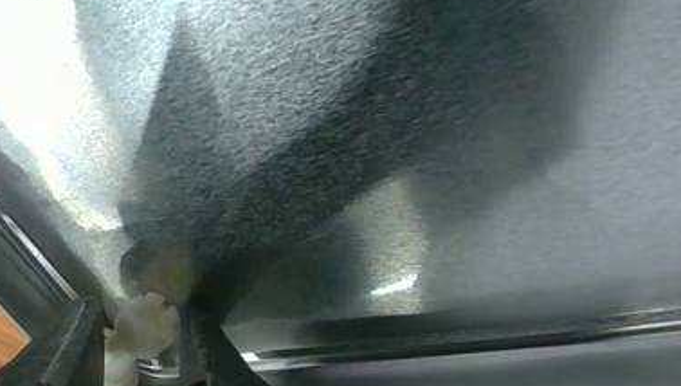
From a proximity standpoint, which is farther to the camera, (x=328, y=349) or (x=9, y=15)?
(x=328, y=349)

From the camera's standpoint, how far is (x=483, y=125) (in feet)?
0.351

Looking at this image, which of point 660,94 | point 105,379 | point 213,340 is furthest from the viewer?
point 105,379

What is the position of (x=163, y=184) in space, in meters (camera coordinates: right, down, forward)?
(-0.030, -0.001, 0.128)

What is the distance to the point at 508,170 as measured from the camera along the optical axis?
111 mm

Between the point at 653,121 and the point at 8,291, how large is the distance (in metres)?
0.120

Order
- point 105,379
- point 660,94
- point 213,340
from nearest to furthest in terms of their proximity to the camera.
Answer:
1. point 660,94
2. point 213,340
3. point 105,379

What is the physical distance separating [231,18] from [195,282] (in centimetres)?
5.7

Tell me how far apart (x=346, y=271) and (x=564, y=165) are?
4.0 centimetres

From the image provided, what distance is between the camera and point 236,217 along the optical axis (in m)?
0.129

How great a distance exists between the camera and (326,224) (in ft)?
0.412

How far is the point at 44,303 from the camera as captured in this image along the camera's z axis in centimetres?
15.7

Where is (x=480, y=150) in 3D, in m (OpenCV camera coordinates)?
(0.018, -0.005, 0.110)

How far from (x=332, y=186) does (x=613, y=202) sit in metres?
0.037

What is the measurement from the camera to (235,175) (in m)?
0.123

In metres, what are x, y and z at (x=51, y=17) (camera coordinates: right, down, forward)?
(-0.042, -0.026, 0.108)

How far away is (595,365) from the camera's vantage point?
0.125 meters

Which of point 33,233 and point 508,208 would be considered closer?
point 508,208

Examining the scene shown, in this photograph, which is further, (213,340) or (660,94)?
(213,340)

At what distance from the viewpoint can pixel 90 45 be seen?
0.363 feet

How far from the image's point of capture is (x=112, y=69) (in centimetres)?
11.3

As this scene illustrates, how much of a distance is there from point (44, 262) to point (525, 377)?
0.092m
